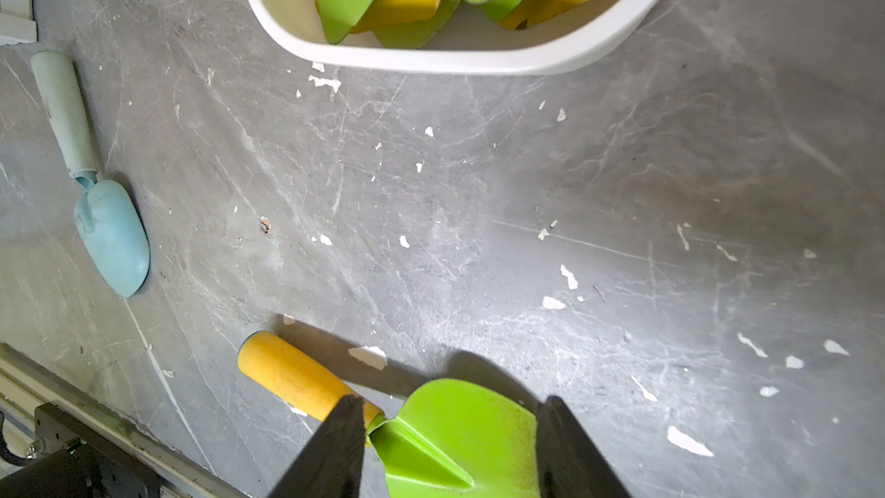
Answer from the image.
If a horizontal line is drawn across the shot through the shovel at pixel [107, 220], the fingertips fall below it.
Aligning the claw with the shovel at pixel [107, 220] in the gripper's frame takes 266 millimetres left and 62 millimetres down.
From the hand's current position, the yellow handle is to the left.
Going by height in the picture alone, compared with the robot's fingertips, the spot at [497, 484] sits lower.
